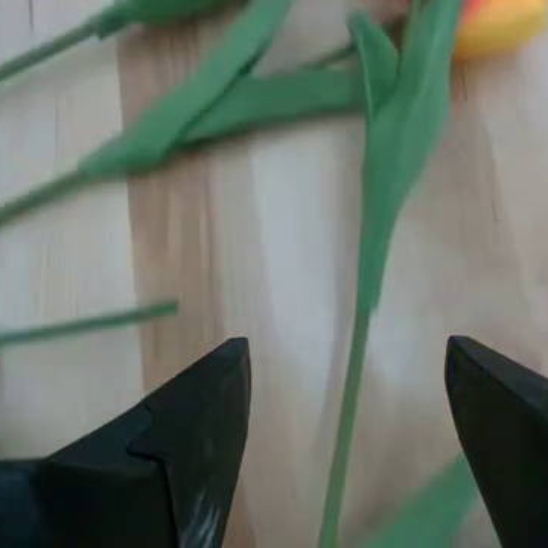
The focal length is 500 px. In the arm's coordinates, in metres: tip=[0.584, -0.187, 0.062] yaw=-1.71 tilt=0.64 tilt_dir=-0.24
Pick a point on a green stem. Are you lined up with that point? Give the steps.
Green stem: pixel (361, 326)
Spot straight below the gripper: (327, 377)
Offset right in the image ≈ 0.011 m
Offset up in the image ≈ 0.016 m
Image right, in the arm's axes = (cos(yaw), sin(yaw)) = (cos(-1.71), sin(-1.71)) = (-0.139, -0.990)
Image up, in the arm's axes = (-sin(yaw), cos(yaw)) = (0.990, -0.139)
Move = offset right × image right + offset up × image up = 0.011 × (-0.139, -0.990) + 0.016 × (0.990, -0.139) = (0.014, -0.013) m
Target = tip + move = (0.584, -0.187) + (0.014, -0.013) = (0.598, -0.200) m
Distance to move = √(0.014² + (-0.013)²) = 0.019 m
Lined up (within 0.02 m)? 0.019 < 0.02, so yes
